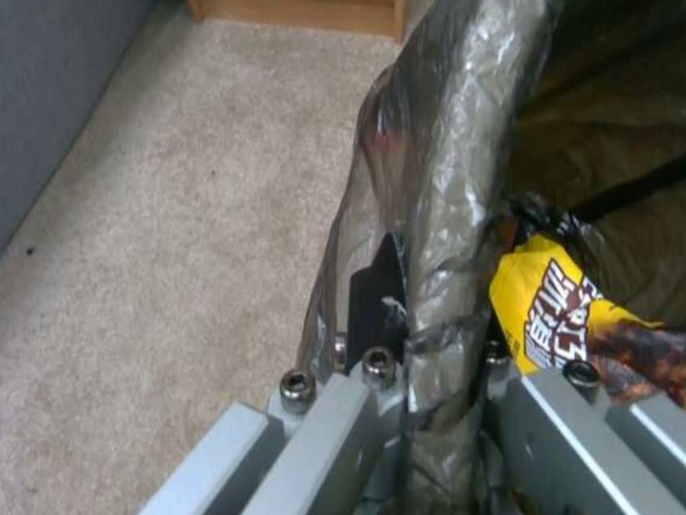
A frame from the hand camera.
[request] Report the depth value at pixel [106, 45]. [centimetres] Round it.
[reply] 66 centimetres
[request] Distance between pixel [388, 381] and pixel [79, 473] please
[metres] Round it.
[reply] 0.42 metres
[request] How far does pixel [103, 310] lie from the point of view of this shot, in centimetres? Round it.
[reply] 47 centimetres
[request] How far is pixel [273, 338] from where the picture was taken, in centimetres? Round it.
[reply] 44 centimetres
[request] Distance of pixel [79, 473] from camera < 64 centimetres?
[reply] yes
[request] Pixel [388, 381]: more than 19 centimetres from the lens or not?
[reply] no
